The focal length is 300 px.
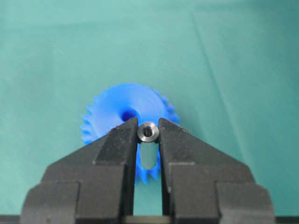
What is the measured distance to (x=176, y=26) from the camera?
341 mm

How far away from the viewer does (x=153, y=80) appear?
30.4 cm

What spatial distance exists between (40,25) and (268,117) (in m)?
0.262

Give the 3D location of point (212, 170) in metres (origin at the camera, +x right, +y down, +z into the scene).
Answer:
(0.020, 0.016, 0.092)

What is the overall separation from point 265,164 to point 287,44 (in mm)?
147

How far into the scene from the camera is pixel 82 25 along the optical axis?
34.2 centimetres

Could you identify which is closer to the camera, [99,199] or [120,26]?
[99,199]

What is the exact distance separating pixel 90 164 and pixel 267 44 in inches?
11.47

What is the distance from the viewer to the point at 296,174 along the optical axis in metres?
0.254

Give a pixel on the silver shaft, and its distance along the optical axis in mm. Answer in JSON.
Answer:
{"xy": [148, 132], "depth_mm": 142}

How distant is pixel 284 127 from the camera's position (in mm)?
276

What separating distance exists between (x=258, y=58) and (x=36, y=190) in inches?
11.40

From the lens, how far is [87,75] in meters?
0.307

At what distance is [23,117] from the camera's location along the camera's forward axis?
11.15 inches

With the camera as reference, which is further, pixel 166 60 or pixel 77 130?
pixel 166 60

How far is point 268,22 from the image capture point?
34.5cm

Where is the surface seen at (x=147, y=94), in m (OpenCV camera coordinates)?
(0.000, -0.017, 0.241)

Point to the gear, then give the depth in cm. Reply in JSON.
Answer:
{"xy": [117, 100], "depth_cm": 23.8}

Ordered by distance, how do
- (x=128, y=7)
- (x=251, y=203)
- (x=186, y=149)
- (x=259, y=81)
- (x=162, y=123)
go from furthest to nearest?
1. (x=128, y=7)
2. (x=259, y=81)
3. (x=162, y=123)
4. (x=186, y=149)
5. (x=251, y=203)
